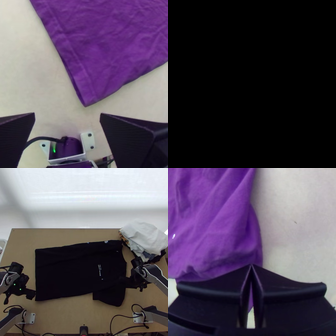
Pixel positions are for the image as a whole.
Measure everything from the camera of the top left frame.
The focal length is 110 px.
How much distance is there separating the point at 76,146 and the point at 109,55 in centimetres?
17.3

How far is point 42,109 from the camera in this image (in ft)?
0.60

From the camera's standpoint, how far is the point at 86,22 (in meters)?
0.16

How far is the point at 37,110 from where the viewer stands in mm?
182

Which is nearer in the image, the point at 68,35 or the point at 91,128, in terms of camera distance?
the point at 68,35

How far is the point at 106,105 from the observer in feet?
0.68

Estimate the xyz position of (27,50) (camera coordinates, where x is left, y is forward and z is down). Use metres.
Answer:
(0.089, 0.157, -0.054)

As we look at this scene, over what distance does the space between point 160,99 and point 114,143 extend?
23.1cm

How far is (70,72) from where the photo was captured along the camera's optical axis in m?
0.17

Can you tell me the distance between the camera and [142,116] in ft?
0.77

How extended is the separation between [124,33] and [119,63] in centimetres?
5.8

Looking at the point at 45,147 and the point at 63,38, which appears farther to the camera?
the point at 45,147

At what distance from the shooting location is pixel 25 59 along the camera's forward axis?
159mm

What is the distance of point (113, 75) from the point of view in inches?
7.35

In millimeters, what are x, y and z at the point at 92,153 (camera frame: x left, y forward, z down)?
(-26, 232, 167)

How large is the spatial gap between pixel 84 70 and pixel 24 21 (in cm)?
13.2

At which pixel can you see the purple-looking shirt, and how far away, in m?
(119,46), 0.184 m
